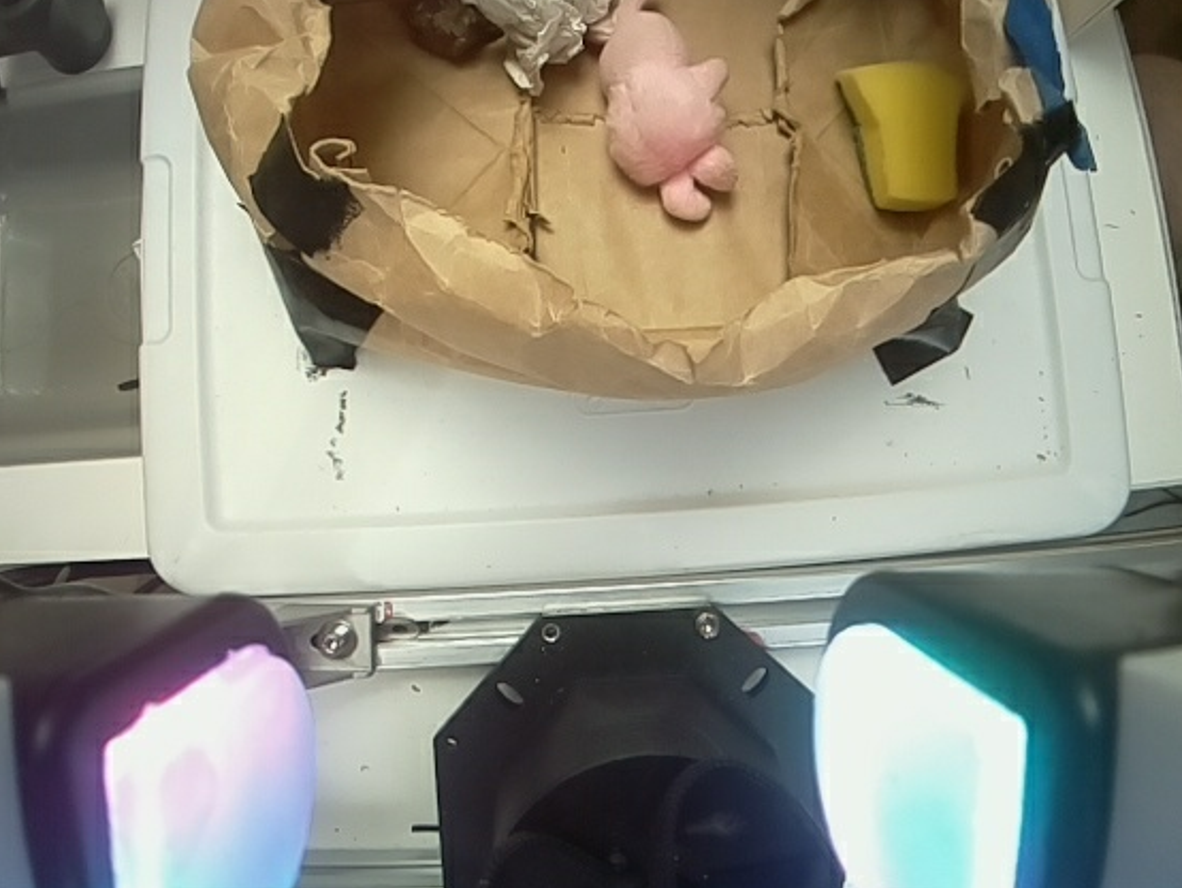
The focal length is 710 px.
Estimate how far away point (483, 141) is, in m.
0.30
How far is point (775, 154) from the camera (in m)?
0.29
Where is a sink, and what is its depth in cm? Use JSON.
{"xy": [20, 295], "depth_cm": 33.4}
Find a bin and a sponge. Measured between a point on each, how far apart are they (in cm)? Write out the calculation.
Bin: at (596, 327), depth ≈ 17.6 cm
Sponge: at (905, 137), depth ≈ 26.5 cm
Offset across the image ≈ 15.2 cm
Depth offset = 26.5 - 17.6 = 8.9 cm
Total distance = sqrt(offset across the image^2 + depth offset^2) = sqrt(15.2^2 + 8.9^2) = 17.6 cm
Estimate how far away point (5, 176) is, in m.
0.34
